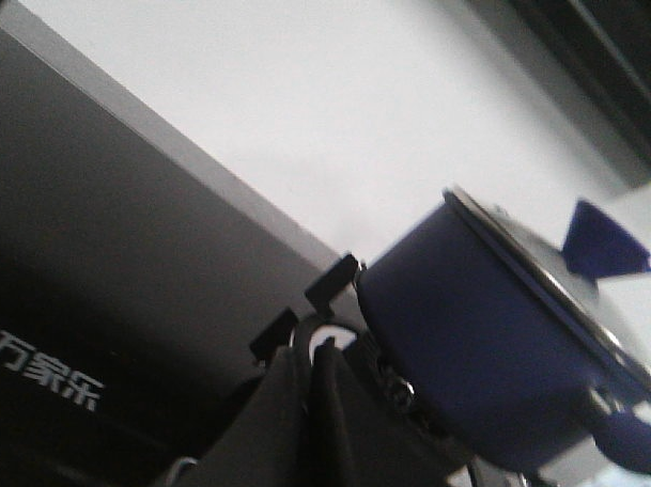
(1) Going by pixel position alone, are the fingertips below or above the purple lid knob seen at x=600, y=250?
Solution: Below
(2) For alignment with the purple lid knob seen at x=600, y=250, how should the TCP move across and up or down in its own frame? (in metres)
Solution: Right by 0.16 m and down by 0.04 m
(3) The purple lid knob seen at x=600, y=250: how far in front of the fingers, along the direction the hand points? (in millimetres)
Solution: 169 mm
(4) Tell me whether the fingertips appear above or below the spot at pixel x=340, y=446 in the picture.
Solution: Above
